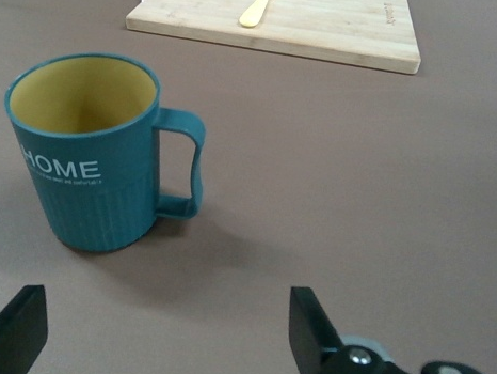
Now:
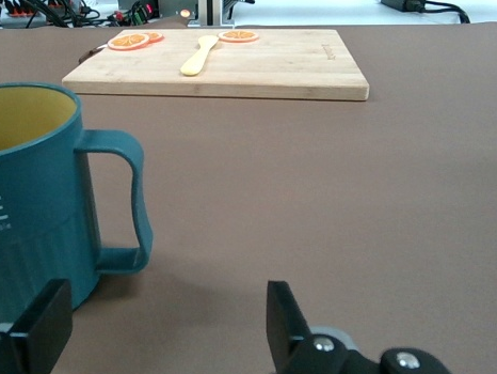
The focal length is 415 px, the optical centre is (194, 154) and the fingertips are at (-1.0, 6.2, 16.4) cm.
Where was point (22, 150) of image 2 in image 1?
[118, 130]
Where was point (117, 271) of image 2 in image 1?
[171, 216]
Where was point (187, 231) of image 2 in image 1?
[229, 186]
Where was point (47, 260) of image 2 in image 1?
[123, 206]
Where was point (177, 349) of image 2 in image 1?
[213, 283]
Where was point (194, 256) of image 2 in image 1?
[233, 209]
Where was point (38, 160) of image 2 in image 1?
[127, 137]
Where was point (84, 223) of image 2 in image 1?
[152, 179]
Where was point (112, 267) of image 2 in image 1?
[167, 212]
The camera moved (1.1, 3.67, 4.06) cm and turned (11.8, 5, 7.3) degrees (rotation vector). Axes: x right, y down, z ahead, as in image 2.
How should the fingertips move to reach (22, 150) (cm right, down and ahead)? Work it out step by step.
Match in image 1: (118, 130)
Lens distortion: small
With the camera's turn undone = (118, 130) rotated by (-11.8, -5, -7.3) degrees = (82, 229)
Parallax in y = 229 - 150 = 79 px
Pixels from centre = 229 - 154 = 75 px
Depth = (focal length · move down - pixels from centre · move ahead) / parallax = (415 · 3.67 - 75 · 4.06) / 79 = (1523.05 - 304.5) / 79 = 1218.55 / 79 = 15.4 cm
Right of the camera = (x - centre x) · depth / focal length = (22 - 194) · 15.4 / 415 = -6.4 cm
Down from the camera = (y - centre y) · depth / focal length = (150 - 154) · 15.4 / 415 = -0.1 cm
From the fingertips = (right, down, depth) - fingertips = (-6.4, -0.1, 15.4) - (-1.0, 6.2, 16.4) = (-5.4, -6.3, -1.0) cm
Between the fingers? no
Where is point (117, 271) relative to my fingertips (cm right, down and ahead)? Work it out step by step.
Match in image 1: (171, 216)
Lens distortion: small
With the camera's turn undone = (171, 216) rotated by (-11.8, -5, -7.3) degrees = (146, 313)
Parallax in y = 313 - 271 = 42 px
Pixels from centre = 313 - 154 = 159 px
Depth = (focal length · move down - pixels from centre · move ahead) / parallax = (415 · 3.67 - 159 · 4.06) / 42 = (1523.05 - 645.54) / 42 = 877.51 / 42 = 20.9 cm
Right of the camera = (x - centre x) · depth / focal length = (117 - 194) · 20.9 / 415 = -3.9 cm
Down from the camera = (y - centre y) · depth / focal length = (271 - 154) · 20.9 / 415 = 5.9 cm
From the fingertips = (right, down, depth) - fingertips = (-3.9, 5.9, 20.9) - (-1.0, 6.2, 16.4) = (-2.9, -0.3, 4.5) cm
Between the fingers? no
